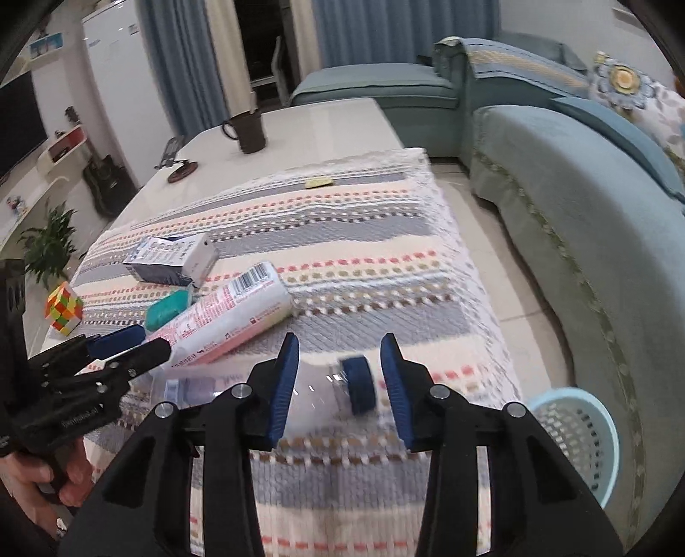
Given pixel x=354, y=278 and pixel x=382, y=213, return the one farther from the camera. Pixel x=382, y=213.
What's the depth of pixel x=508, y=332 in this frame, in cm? Approx. 59.0 centimetres.
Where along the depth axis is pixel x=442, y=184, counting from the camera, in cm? Approx. 104.0 centimetres.
